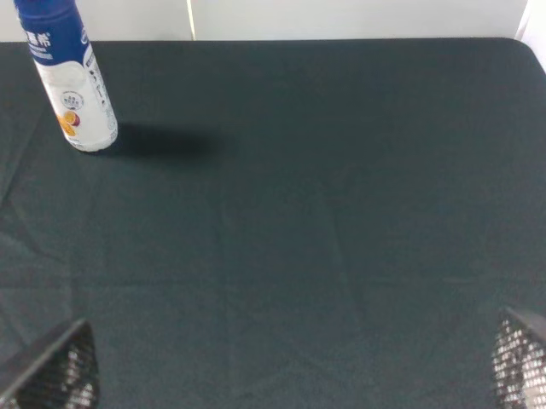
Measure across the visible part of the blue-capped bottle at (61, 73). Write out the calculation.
Physical size ~ 4.8 cm
Endpoints: (42, 80), (96, 61)
Size in pixels = sqrt((96 - 42)**2 + (80 - 61)**2) = 57 px
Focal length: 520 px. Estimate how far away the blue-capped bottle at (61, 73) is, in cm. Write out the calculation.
Distance = focal length * physical size / size in pixels = 520 * 4.8 / 57 = 43.8 cm
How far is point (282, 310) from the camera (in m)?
0.403
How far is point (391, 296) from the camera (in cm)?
41.3
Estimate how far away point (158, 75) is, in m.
0.600
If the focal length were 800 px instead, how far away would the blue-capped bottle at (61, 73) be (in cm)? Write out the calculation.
Distance = focal length * physical size / size in pixels = 800 * 4.8 / 57 = 67.4 cm
